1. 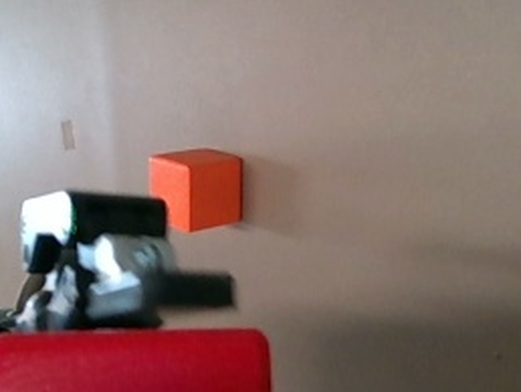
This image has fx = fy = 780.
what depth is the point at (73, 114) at 757 mm.
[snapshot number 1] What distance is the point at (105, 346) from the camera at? 141 mm.
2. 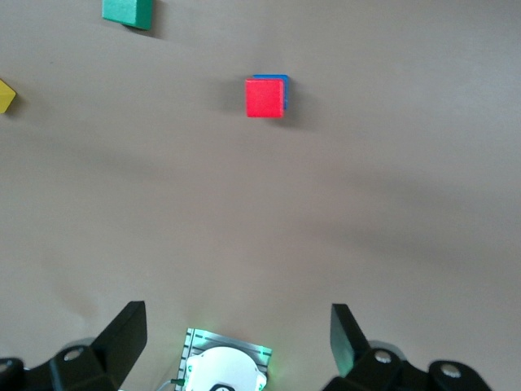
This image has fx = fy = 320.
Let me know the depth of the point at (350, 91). 494 mm.
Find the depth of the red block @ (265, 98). 423 mm.
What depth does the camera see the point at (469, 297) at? 603 mm.
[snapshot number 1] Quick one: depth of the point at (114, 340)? 142 mm.
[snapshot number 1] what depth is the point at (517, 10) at 393 mm.
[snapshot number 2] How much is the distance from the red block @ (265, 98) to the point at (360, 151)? 197 mm.
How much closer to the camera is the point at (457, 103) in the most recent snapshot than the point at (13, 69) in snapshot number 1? 365 mm.
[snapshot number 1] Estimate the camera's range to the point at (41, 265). 228 mm.
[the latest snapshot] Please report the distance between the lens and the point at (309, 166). 541 mm.
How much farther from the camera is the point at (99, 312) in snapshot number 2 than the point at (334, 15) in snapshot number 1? 214 mm.
